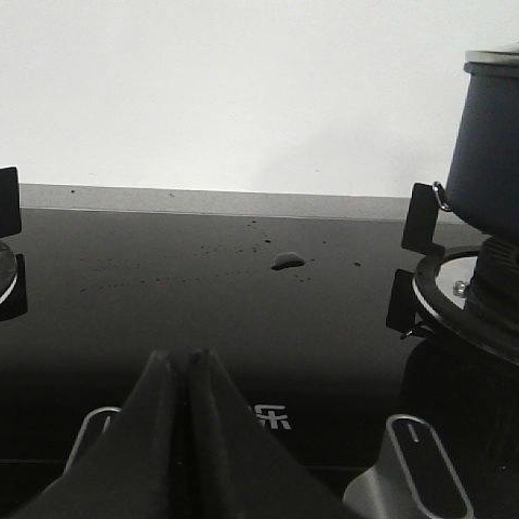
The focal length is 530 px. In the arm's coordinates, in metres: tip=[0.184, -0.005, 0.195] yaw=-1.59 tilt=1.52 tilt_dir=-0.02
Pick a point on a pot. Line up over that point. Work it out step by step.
Pot: pixel (492, 146)
Spot straight below the gripper: below the image
Gap right in the image ≈ 0.160 m
Gap up in the image ≈ 0.178 m
Image right, in the arm's axes = (cos(yaw), sin(yaw)) = (cos(-1.59), sin(-1.59)) = (-0.019, -1.000)
Image up, in the arm's axes = (-sin(yaw), cos(yaw)) = (1.000, -0.019)
Move = gap right · image right + gap up · image up = 0.160 · (-0.019, -1.000) + 0.178 · (1.000, -0.019) = (0.175, -0.163) m
Goal = tip + move = (0.184, -0.005) + (0.175, -0.163) = (0.359, -0.168) m
Distance to move = √(0.175² + (-0.163)²) = 0.239 m
Already lined up (within 0.02 m)? 0.239 ≥ 0.02, so no
